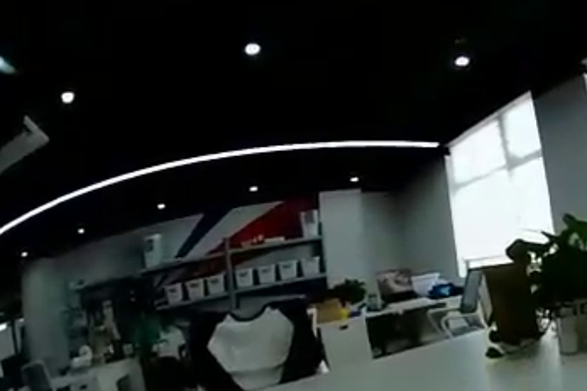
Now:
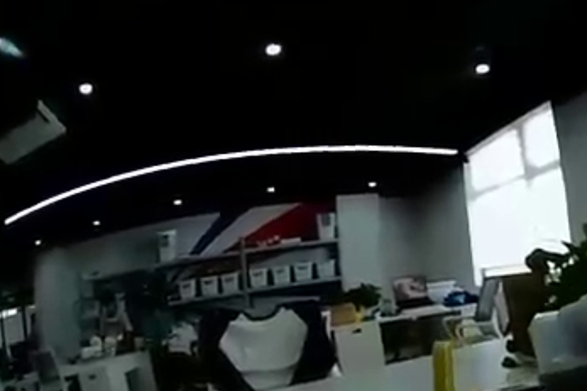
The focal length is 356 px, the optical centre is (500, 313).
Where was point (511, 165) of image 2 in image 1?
[493, 156]
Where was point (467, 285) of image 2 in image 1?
[452, 277]
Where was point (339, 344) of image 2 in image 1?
[325, 341]
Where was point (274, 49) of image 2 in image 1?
[253, 49]
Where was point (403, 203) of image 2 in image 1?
[386, 198]
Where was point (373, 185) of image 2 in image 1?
[355, 180]
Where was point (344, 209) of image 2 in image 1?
[326, 205]
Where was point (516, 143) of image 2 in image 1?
[498, 134]
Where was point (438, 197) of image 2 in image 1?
[421, 190]
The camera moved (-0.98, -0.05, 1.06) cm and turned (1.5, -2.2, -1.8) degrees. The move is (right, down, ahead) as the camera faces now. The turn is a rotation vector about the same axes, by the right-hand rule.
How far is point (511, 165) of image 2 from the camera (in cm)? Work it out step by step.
Match in image 1: (493, 156)
Lens distortion: too large to triangulate
Depth by eye ≈ 360.2 cm
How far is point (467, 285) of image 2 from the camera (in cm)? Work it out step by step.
Match in image 1: (452, 277)
Lens distortion: small
Corrected for the turn = (452, 277) rotated by (-1.5, 2.2, 1.8) degrees = (467, 285)
Parallax in x = 467 - 467 = 0 px, too small to triangulate
Depth by eye ≈ 458.5 cm
